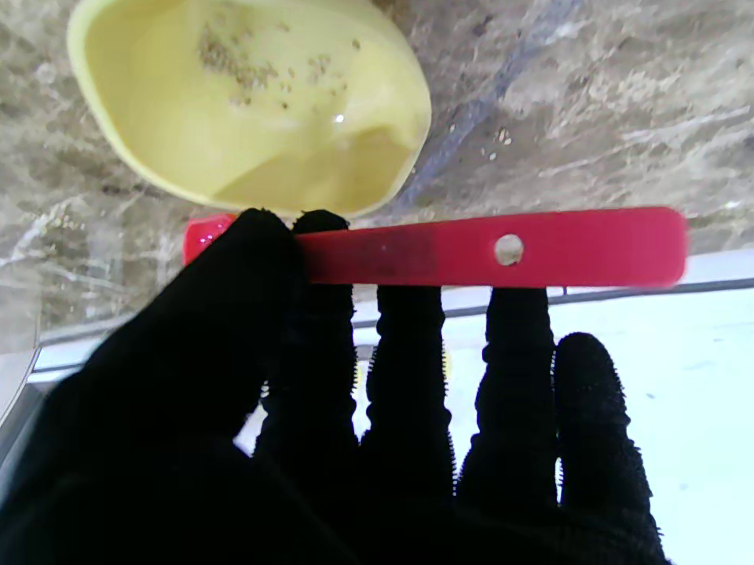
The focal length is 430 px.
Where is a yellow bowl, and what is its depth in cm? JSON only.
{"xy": [256, 96], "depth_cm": 15.3}
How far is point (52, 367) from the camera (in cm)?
57.2
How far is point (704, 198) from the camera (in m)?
0.248
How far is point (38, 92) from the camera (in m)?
0.167
